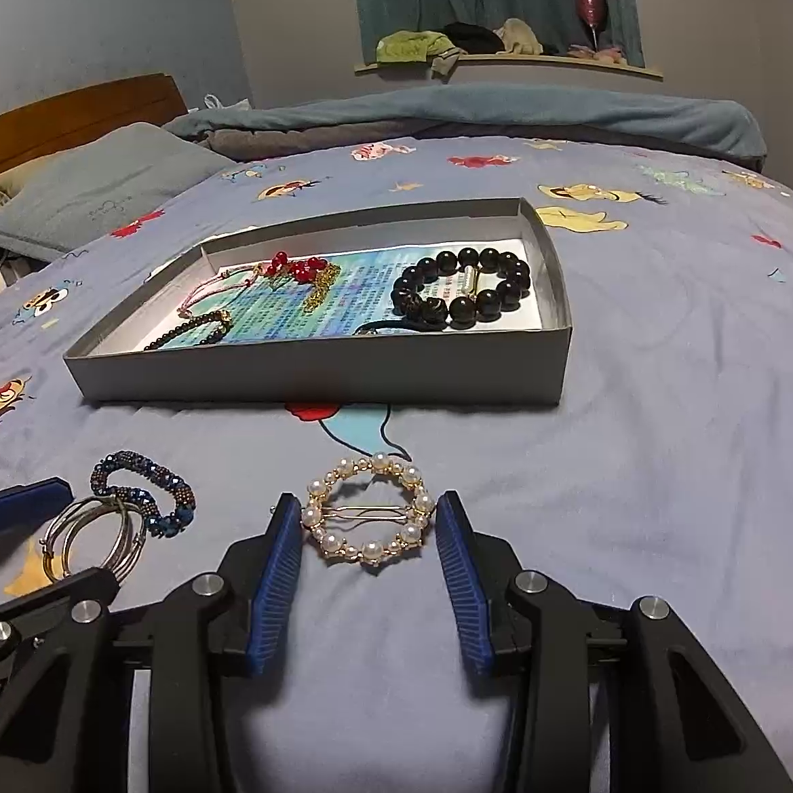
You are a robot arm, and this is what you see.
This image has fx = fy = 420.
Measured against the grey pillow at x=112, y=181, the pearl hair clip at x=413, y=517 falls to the right in the image.
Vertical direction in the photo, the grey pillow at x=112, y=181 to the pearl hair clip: down.
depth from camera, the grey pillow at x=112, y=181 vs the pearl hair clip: farther
